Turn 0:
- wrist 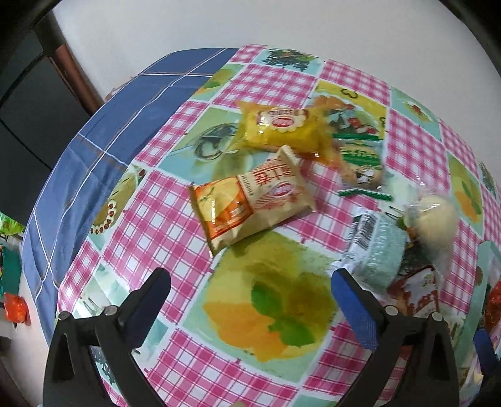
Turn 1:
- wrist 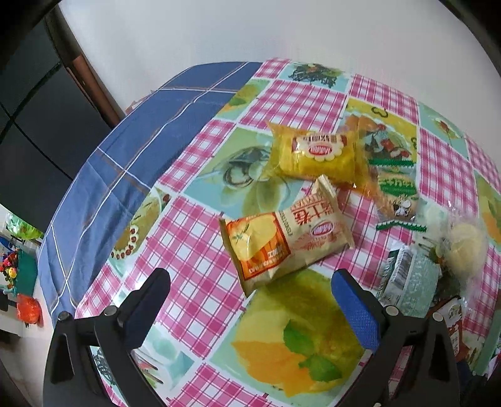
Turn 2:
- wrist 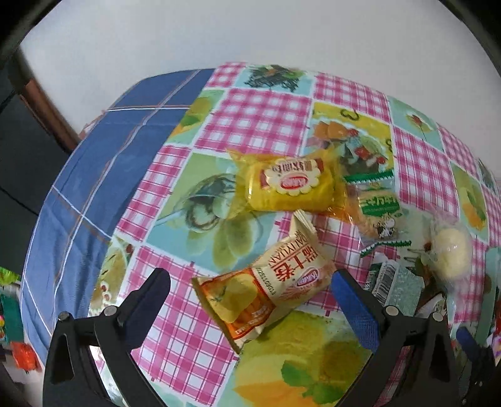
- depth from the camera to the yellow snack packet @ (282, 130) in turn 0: 0.165 m
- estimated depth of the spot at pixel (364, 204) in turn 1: 0.166 m
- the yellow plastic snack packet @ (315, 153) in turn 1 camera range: 0.152 m
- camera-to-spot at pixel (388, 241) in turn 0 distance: 0.130 m
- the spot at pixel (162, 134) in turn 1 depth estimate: 0.279 m
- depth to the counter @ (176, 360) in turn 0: 0.129 m
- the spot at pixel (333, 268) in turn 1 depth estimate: 0.148 m
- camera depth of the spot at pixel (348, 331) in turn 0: 0.129 m
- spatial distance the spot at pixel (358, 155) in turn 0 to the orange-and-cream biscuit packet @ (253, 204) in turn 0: 0.121 m
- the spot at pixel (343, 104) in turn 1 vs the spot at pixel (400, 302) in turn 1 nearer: the spot at pixel (400, 302) in turn 1
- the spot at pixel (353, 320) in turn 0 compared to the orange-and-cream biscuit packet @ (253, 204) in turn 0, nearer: the spot at pixel (353, 320) in turn 0
